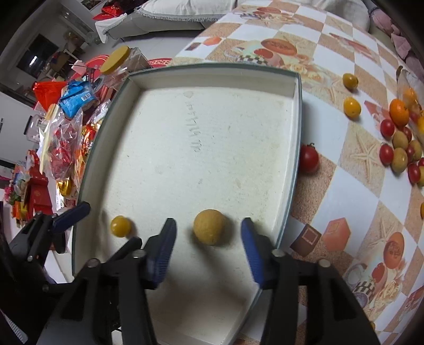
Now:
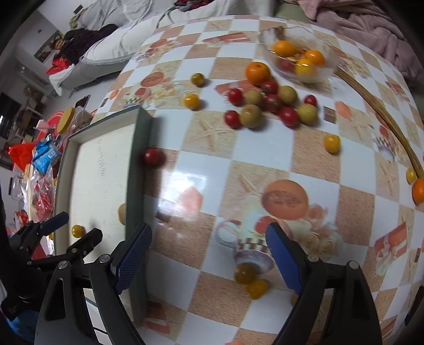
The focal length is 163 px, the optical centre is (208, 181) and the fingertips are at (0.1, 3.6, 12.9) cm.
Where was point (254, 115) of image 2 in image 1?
[405, 163]
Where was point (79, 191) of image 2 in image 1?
[133, 161]
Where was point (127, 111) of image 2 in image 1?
[265, 71]
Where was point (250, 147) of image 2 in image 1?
[391, 191]
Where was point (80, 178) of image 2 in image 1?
[139, 141]
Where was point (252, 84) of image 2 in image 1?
[392, 120]
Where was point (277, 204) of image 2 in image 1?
[390, 253]
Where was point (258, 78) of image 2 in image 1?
[403, 121]
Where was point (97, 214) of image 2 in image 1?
[173, 213]
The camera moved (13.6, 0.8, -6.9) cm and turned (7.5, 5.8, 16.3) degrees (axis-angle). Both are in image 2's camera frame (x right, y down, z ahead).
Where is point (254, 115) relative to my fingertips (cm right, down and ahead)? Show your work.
In image 1: (405, 163)
Lens distortion: too large to triangulate
Estimated depth ~ 16.1 cm
Right of the camera ~ 4.9 cm
Down from the camera ~ -7.1 cm
From the fingertips = (right, down, depth) - fingertips = (4.9, -7.1, 16.1) - (0.1, 3.6, 12.9) = (4.8, -10.7, 3.2) cm
Would the fingertips close on that exact spot? no
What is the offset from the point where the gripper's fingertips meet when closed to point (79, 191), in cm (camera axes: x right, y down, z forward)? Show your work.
In image 1: (133, 161)
Lens distortion: too large to triangulate
Estimated depth ~ 23.1 cm
Right of the camera ~ -23.7 cm
Down from the camera ~ 1.9 cm
From the fingertips = (right, down, depth) - fingertips = (-23.7, 1.9, 23.1) - (0.1, 3.6, 12.9) = (-23.8, -1.7, 10.2) cm
Would the fingertips close on that exact spot? no
